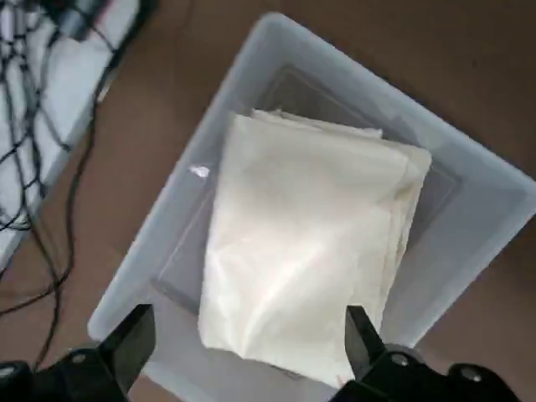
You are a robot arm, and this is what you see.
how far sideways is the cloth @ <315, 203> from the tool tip 0.046 metres right
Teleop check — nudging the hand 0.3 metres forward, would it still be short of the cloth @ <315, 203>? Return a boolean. false
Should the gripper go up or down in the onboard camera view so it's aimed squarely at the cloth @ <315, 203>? up
